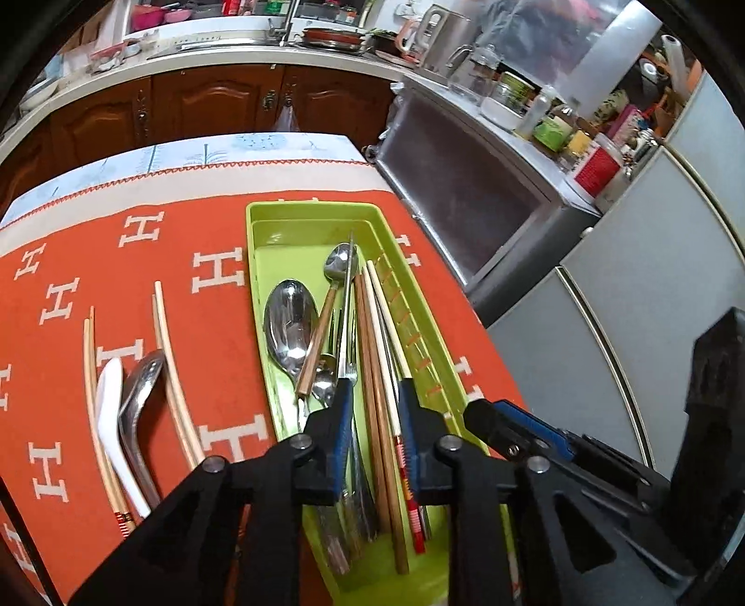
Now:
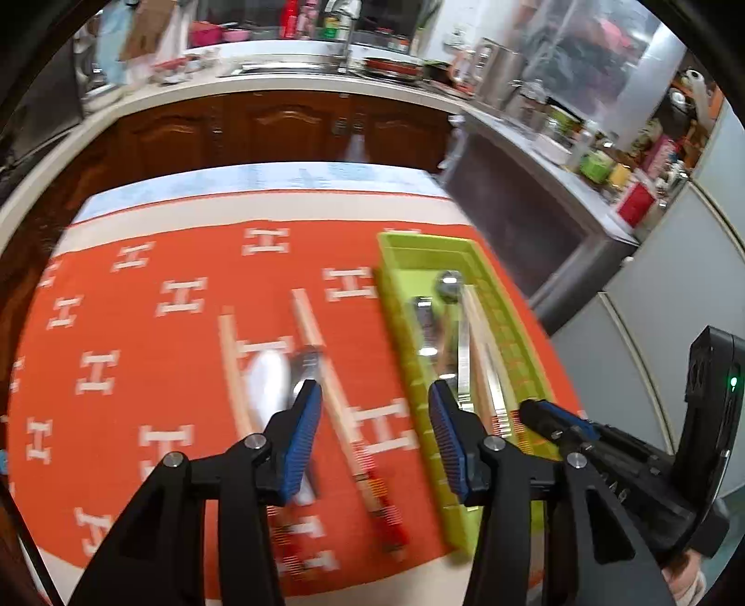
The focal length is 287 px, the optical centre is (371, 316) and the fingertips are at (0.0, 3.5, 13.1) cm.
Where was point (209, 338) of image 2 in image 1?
[75, 346]
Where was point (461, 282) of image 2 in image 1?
[353, 259]
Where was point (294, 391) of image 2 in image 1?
[126, 409]
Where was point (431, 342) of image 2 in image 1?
[301, 340]
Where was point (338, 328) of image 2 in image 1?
[197, 325]
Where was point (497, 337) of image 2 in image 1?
[399, 328]
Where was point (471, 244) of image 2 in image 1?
[377, 210]
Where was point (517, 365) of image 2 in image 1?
[427, 366]
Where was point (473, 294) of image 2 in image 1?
[371, 272]
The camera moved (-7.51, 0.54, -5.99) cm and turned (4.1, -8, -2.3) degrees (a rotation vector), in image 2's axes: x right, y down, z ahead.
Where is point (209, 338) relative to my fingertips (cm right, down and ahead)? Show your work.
Match in image 1: (75, 346)
Lens distortion: too large to triangulate
Depth by eye ≈ 22.6 cm
Right of the camera ≈ -14.4 cm
Down from the camera ≈ 2.0 cm
From the fingertips = (right, down, depth) - fingertips = (-14.4, 2.0, 22.6) - (0.0, 3.5, 13.1) = (-14.4, -1.5, 9.5) cm
Is that point where the fingertips would close? no
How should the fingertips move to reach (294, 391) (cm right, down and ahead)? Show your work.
Match in image 1: (126, 409)
Lens distortion: too large to triangulate
Depth by eye ≈ 19.5 cm
Right of the camera ≈ -5.4 cm
Down from the camera ≈ 5.4 cm
From the fingertips = (right, down, depth) - fingertips = (-5.4, 5.4, 19.5) - (0.0, 3.5, 13.1) = (-5.4, 1.9, 6.4) cm
Is that point where the fingertips would close? no
